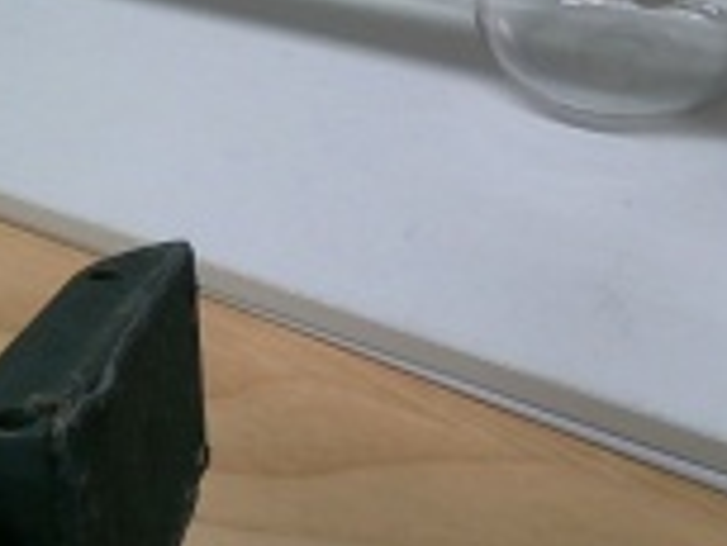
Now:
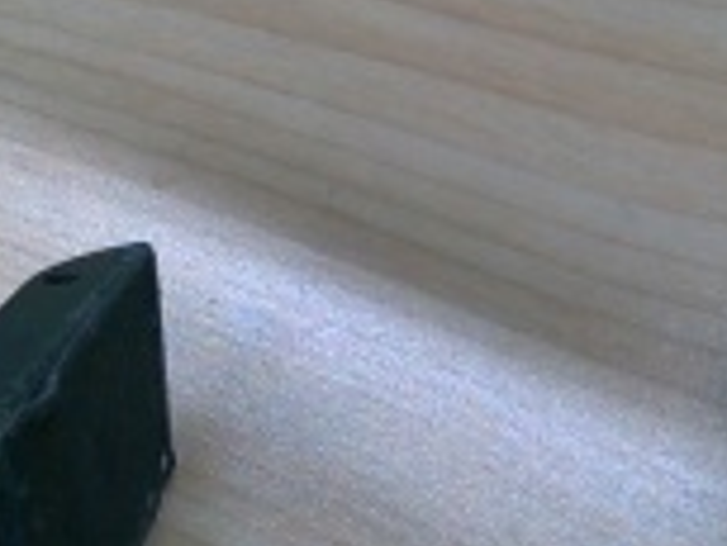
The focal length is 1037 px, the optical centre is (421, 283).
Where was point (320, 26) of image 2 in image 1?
out of view
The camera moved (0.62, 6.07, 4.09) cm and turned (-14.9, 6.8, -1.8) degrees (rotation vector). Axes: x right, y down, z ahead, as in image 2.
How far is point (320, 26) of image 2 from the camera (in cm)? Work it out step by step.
Match in image 1: out of view, so can't triangulate
Depth ≈ 13.2 cm
